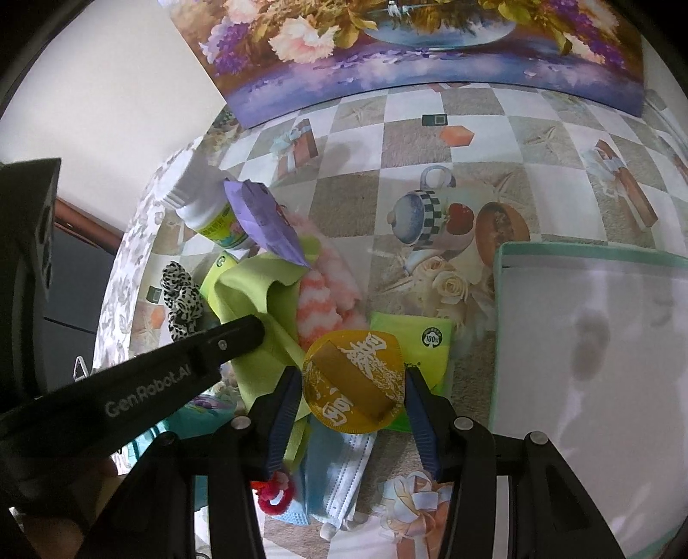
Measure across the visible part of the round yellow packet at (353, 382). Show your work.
Physical size ≈ 4.9 cm
Opposite edges: (353, 330), (353, 434)
Apparent size = 434 − 330 = 104 px
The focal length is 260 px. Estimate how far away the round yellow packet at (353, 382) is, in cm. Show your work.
Depth = focal length × physical size ÷ apparent size = 260 × 4.9 ÷ 104 = 12.2 cm
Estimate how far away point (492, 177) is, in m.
0.17
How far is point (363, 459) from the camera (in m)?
0.13
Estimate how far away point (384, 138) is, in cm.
21.5
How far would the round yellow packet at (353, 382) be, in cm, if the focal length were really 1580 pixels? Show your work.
Depth = focal length × physical size ÷ apparent size = 1580 × 4.9 ÷ 104 = 74.4 cm
